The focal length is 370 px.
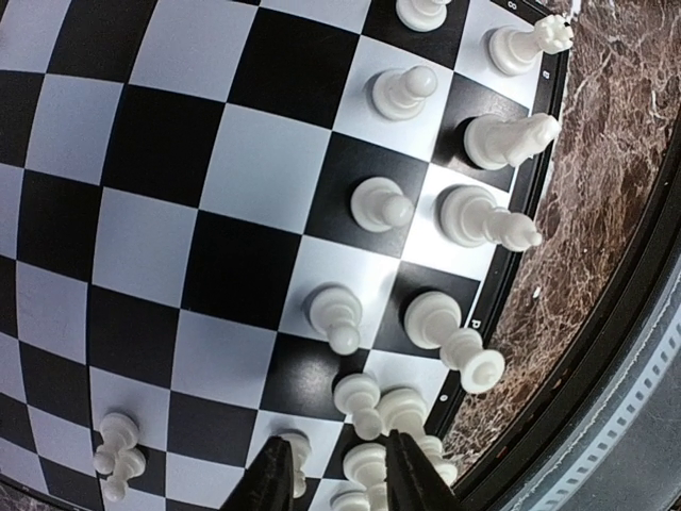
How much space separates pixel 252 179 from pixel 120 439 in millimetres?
102

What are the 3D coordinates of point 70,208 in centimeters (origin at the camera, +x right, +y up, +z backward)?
(-8.1, 1.5, -9.4)

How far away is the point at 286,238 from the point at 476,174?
0.064 m

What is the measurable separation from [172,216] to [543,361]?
0.173m

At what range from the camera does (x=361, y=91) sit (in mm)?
99

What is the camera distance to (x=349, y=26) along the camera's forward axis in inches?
3.69

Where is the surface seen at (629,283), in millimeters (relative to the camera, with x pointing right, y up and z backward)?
(164, -15, -155)

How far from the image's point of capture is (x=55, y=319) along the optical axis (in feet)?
0.330

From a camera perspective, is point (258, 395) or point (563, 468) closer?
point (258, 395)

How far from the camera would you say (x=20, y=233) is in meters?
0.092

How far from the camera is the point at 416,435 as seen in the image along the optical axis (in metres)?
0.107

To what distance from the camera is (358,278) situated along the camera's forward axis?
0.369 ft

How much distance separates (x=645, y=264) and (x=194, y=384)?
0.758ft

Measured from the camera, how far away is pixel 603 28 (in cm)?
11.9

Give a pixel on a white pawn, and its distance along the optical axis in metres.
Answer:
[367,466], 0.121 metres

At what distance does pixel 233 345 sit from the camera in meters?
0.112

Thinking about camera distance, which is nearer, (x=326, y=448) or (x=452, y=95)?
(x=452, y=95)
